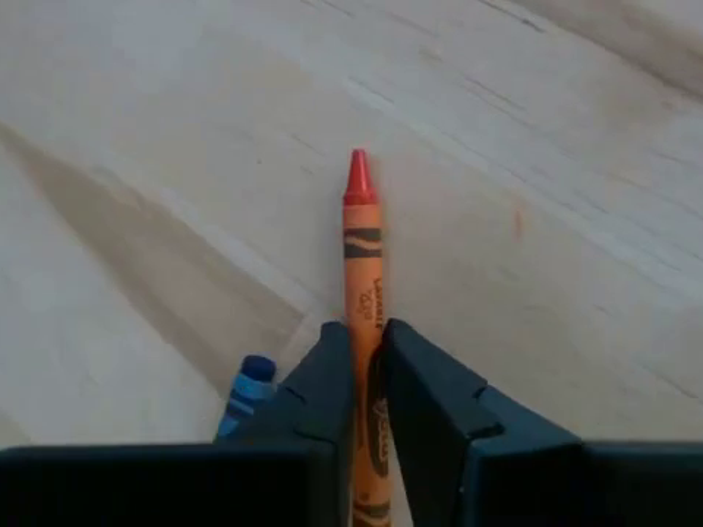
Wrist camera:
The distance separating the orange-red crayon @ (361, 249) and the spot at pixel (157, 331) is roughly 0.049 m.
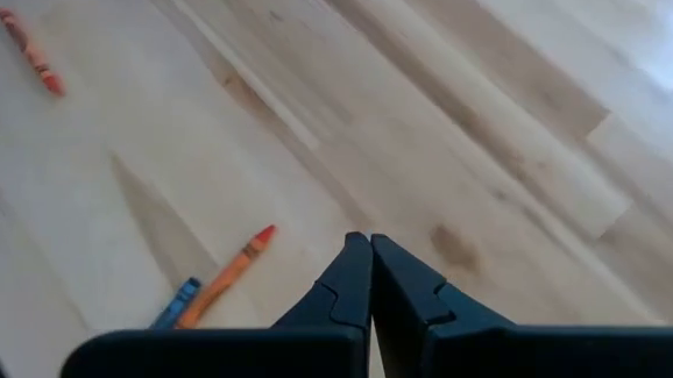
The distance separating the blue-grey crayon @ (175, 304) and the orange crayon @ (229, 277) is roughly 0.035 m.
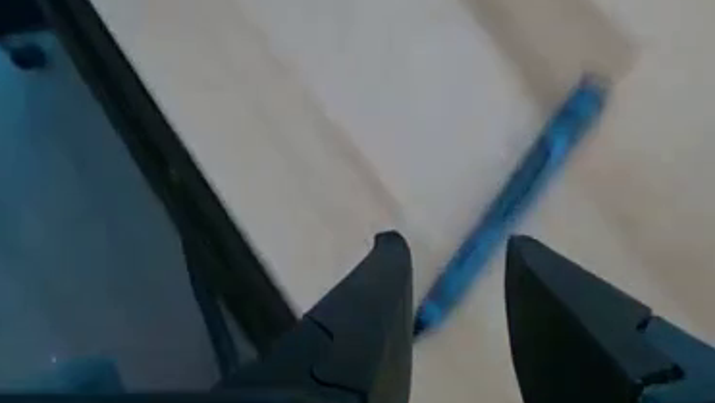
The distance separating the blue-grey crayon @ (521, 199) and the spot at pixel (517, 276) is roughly 0.076 m.
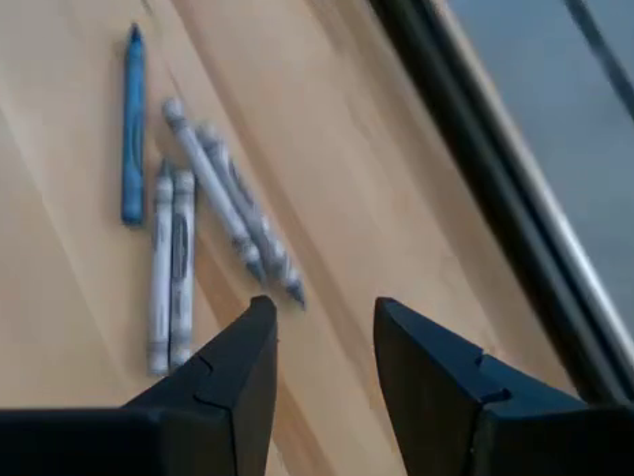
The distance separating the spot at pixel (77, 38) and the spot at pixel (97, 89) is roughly 0.026 m.
